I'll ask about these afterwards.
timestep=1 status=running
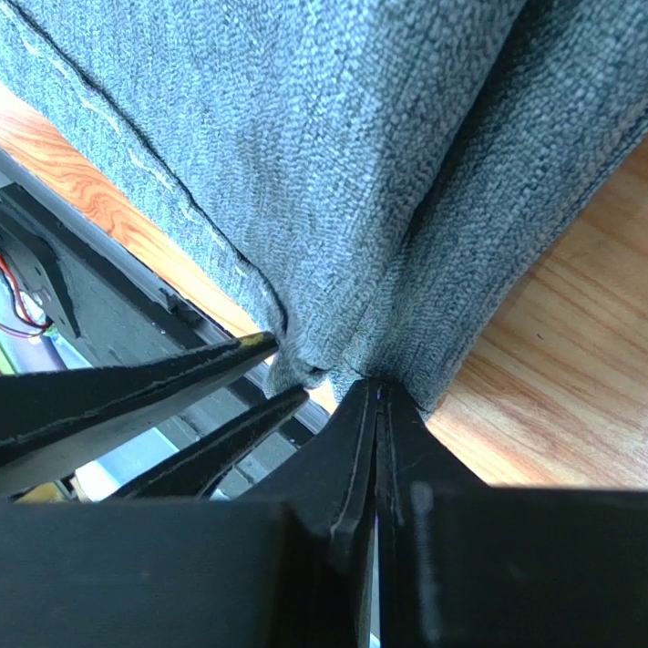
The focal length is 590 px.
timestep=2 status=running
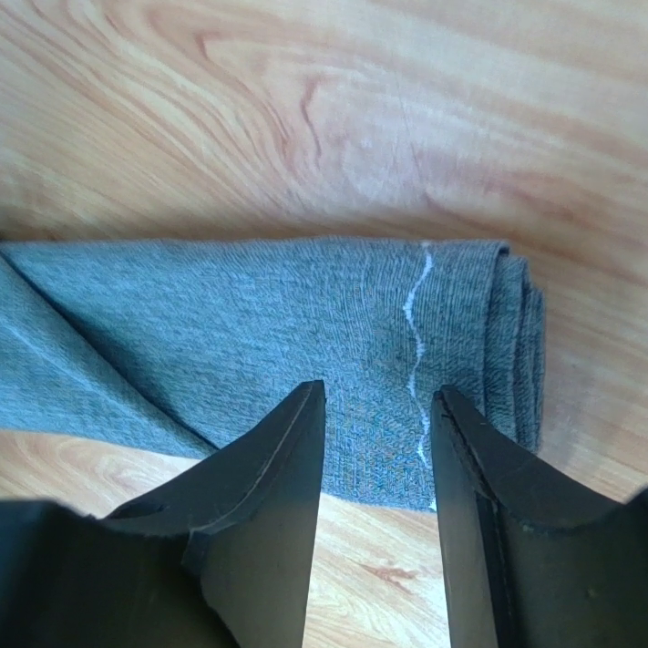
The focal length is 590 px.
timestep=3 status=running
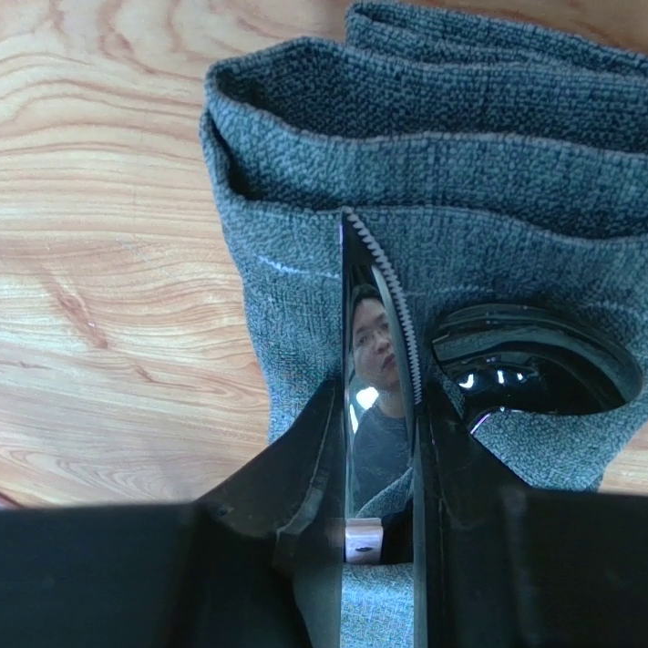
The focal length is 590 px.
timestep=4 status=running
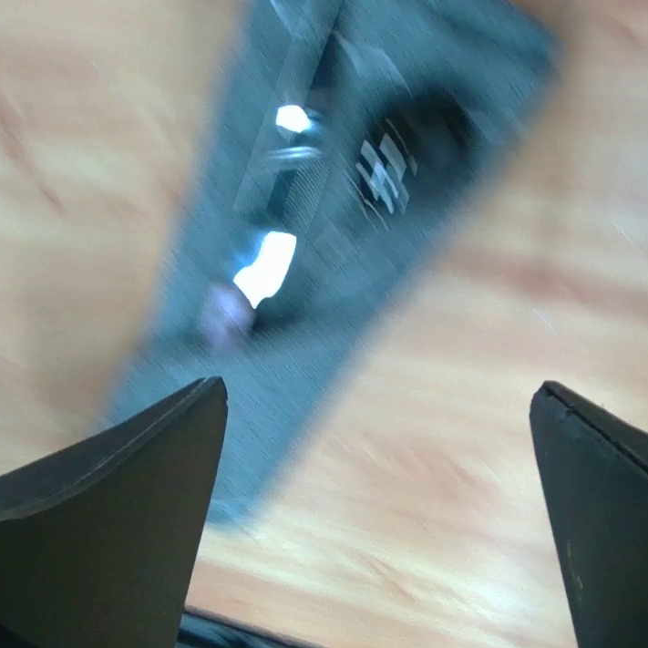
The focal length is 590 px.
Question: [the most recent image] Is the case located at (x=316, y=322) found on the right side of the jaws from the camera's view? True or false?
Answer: False.

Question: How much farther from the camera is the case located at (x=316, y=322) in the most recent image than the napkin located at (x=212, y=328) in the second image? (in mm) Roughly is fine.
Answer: 32 mm.

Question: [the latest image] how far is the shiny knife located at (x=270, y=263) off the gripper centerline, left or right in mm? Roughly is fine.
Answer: Left: 39 mm.

